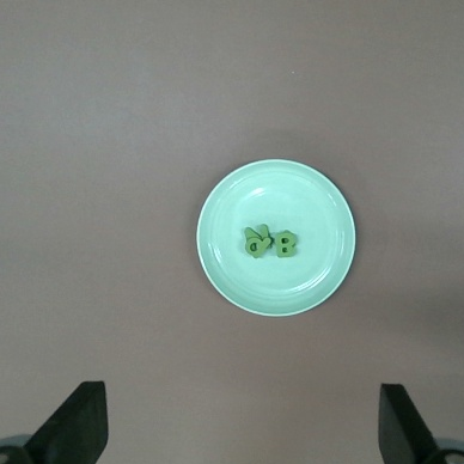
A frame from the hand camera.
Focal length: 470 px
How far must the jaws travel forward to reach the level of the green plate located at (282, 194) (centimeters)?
44 cm
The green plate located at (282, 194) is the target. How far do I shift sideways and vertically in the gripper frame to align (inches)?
right: 1 in; up: 3 in
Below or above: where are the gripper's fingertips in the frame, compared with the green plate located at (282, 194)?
below
